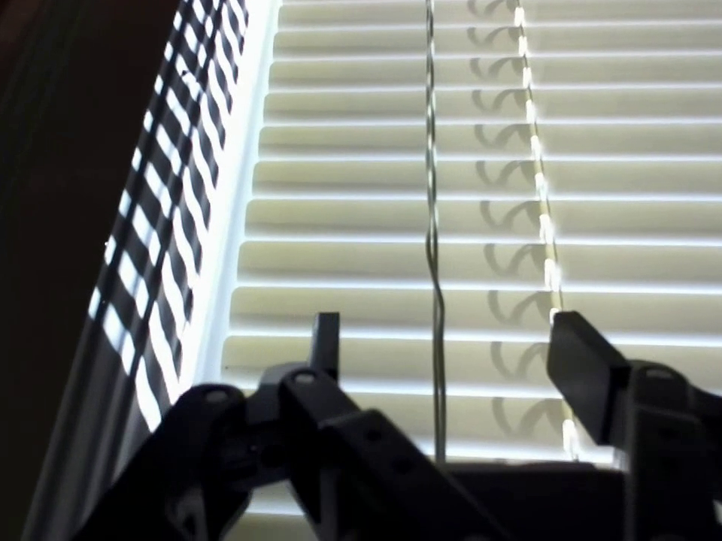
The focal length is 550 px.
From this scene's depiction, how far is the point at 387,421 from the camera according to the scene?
0.099 meters

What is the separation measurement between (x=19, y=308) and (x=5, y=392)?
30 mm

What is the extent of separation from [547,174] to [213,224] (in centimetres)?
14.9

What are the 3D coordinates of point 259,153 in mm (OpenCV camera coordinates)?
(-49, -57, 266)

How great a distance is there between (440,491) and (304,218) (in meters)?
0.180

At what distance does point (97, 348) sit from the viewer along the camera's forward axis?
185mm

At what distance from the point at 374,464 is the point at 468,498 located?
0.052ft

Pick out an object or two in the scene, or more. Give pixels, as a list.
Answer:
- thin twisted cord (439, 361)

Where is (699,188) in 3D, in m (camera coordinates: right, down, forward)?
(0.144, -0.035, 0.239)

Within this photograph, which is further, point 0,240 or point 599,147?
point 599,147

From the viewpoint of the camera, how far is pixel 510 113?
26.5cm

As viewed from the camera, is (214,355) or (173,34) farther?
(173,34)

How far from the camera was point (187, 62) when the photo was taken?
0.840ft

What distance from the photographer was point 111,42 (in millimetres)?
252

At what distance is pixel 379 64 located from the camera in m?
0.287

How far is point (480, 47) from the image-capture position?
0.287 meters

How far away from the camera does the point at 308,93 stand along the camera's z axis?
281 millimetres

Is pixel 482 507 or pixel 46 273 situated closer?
pixel 482 507
